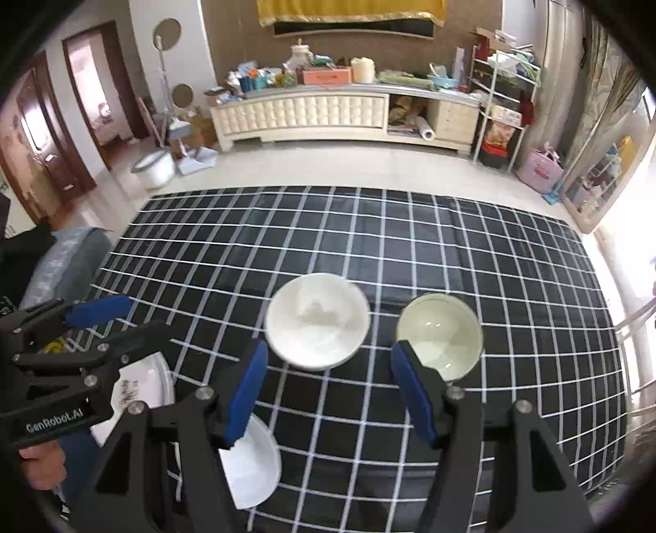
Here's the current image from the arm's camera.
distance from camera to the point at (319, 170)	128 cm
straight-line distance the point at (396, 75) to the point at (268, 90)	77 cm
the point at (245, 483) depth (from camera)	19 cm
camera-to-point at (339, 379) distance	27 cm
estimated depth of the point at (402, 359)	10 cm
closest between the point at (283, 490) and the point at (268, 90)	the point at (283, 490)
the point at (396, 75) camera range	108 cm
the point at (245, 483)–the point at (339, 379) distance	17 cm
